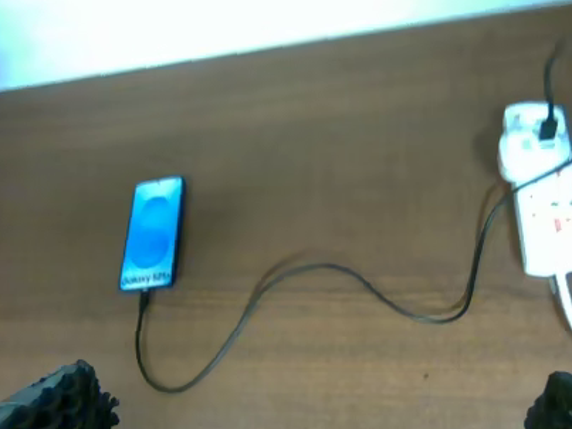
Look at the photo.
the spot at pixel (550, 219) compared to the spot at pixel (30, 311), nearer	the spot at pixel (550, 219)
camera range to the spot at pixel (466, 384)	43.6 centimeters
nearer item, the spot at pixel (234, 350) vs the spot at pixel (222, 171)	the spot at pixel (234, 350)
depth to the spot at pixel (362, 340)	48.5 centimeters
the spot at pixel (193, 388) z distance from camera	51.5 centimeters
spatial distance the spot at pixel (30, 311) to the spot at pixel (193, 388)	26.5 centimeters
